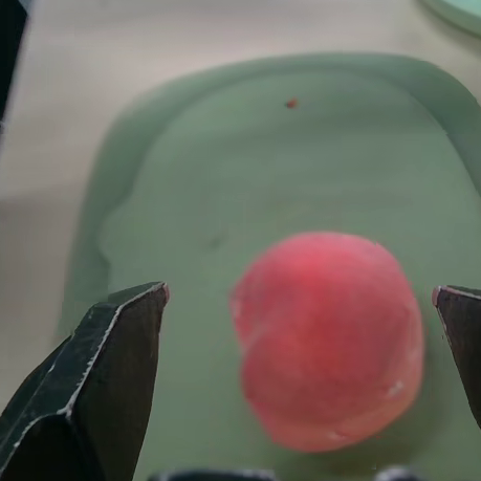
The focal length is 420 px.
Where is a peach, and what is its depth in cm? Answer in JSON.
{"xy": [329, 334], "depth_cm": 11.2}
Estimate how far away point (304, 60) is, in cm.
23.7
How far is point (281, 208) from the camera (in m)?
0.191
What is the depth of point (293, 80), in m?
0.229
